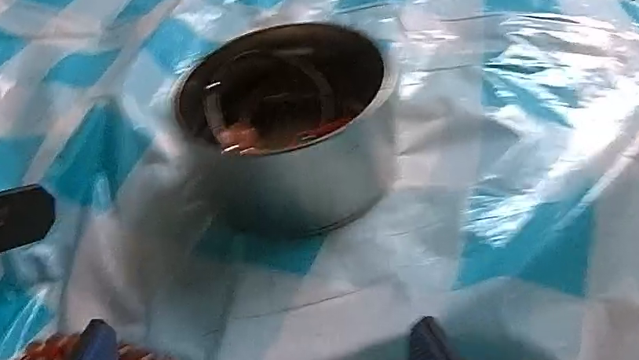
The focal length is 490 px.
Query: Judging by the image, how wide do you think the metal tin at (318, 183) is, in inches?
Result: 3.3
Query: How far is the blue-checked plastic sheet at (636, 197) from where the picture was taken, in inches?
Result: 5.9
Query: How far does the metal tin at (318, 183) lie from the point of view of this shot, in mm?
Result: 183
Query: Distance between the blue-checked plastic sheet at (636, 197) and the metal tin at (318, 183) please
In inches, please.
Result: 5.2
